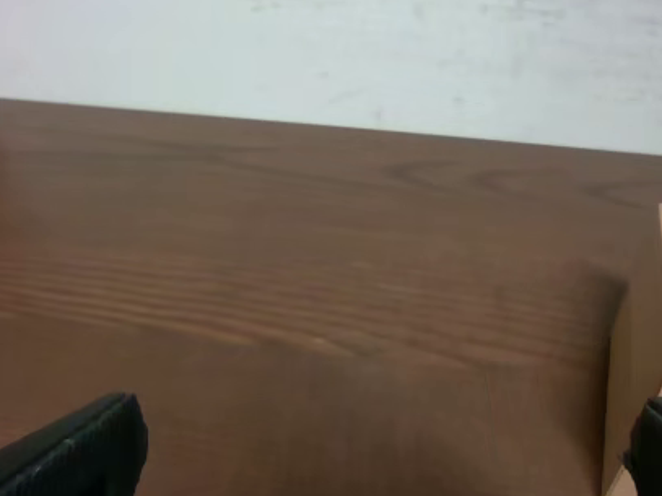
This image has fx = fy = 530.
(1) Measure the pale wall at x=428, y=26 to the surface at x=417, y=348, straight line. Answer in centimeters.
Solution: 36.1
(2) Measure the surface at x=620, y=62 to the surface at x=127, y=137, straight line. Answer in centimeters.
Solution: 53.2
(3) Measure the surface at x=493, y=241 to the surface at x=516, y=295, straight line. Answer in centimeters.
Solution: 6.7
